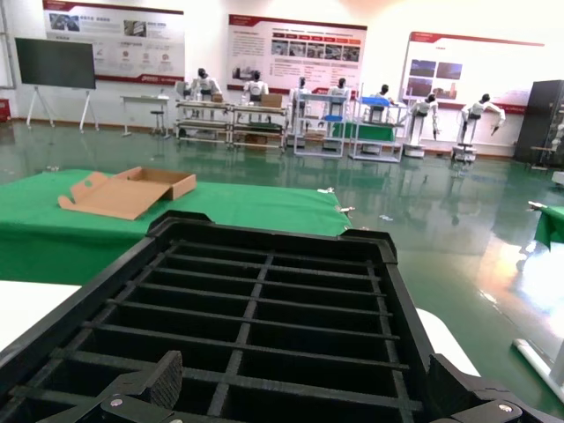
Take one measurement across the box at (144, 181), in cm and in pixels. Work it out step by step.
True size ≈ 28.1 cm
Edges: (115, 178), (195, 188)
Size in the image = √((195 − 115)² + (188 − 178)²) = 81 px
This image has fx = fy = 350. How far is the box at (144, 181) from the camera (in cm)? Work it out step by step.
Depth = focal length × true size ÷ size in the image = 350 × 28.1 ÷ 81 = 121.4 cm
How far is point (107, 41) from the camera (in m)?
7.054
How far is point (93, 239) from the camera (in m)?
0.910
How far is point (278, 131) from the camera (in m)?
6.502
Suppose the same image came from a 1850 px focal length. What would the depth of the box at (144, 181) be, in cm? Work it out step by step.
Depth = focal length × true size ÷ size in the image = 1850 × 28.1 ÷ 81 = 641.8 cm
